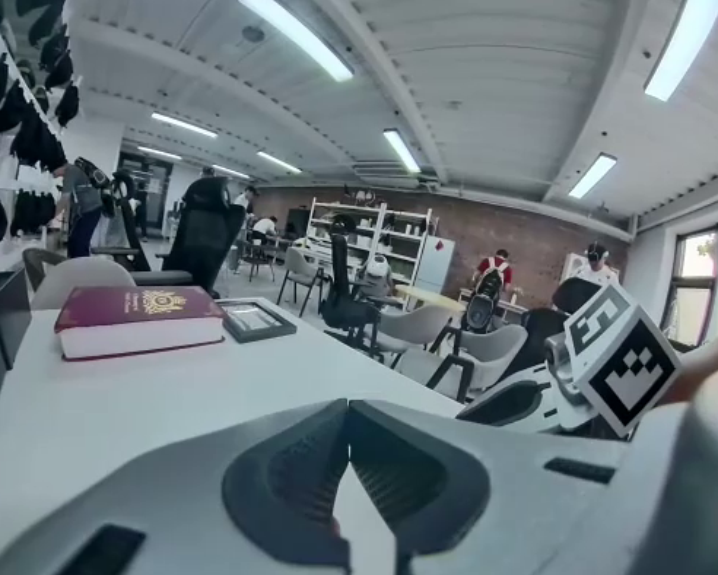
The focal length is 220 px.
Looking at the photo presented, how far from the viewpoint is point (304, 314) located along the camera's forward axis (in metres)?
2.538

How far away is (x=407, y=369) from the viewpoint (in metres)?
1.018

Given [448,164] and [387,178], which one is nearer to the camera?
[448,164]

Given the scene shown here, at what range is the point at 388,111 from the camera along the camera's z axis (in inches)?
97.94

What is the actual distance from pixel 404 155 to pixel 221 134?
3764 millimetres

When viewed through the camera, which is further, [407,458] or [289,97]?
[289,97]

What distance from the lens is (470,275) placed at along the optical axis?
3988 millimetres

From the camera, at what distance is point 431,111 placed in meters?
2.310

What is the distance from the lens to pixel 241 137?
3750 millimetres

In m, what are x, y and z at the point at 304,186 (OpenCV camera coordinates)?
(-1.312, -2.495, 5.020)

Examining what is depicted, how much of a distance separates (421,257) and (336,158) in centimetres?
256.0

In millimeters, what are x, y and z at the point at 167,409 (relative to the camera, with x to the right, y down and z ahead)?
(-176, 113, 145)

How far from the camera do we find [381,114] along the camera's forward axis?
2.587m

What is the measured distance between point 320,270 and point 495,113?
9.072 feet

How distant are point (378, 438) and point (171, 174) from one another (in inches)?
251.16

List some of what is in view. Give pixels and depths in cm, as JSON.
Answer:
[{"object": "book", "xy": [143, 323], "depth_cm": 19.1}]

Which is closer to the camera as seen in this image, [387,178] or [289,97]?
[289,97]

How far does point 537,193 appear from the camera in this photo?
332.3 centimetres
